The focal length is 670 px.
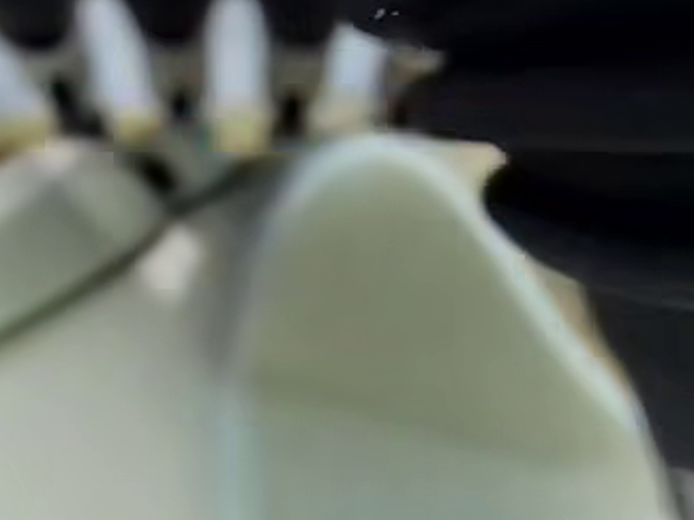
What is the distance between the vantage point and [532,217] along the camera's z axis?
8.9cm

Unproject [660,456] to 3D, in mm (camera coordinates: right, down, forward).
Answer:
(50, 32, 114)

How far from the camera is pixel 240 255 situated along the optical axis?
0.088 meters

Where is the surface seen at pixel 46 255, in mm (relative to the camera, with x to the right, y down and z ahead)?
(-40, -1, 86)

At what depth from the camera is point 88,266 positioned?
86 mm

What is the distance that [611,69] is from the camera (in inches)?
2.71

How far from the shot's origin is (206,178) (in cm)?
10.0

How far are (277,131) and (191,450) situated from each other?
0.319 feet

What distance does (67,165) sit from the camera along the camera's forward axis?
0.092 metres

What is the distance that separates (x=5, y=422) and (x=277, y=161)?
0.058 meters

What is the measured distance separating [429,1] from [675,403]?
0.227 feet

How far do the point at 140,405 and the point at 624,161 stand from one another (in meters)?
0.062

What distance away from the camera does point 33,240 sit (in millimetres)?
87

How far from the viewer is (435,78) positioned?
0.081m

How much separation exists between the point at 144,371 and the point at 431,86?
4.8cm

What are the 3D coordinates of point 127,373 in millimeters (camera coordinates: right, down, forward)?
(-27, 14, 80)

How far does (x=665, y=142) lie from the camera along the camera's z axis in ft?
0.227
